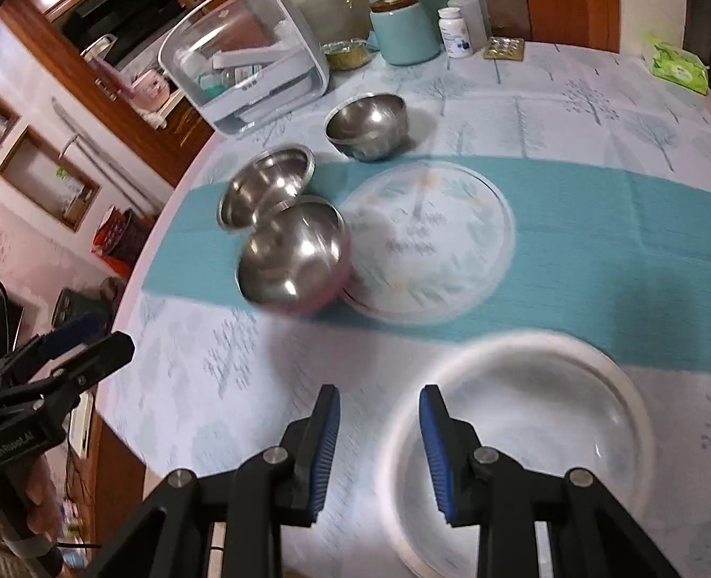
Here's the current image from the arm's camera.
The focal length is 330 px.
Query: From this vantage point, how far off is point 406,526?
Result: 199mm
Query: Length of the straight line joining point 341,373 and point 397,405?
Result: 62mm
Query: What's the camera-distance offset of point 128,239 beyond point 553,515?
Result: 1166mm
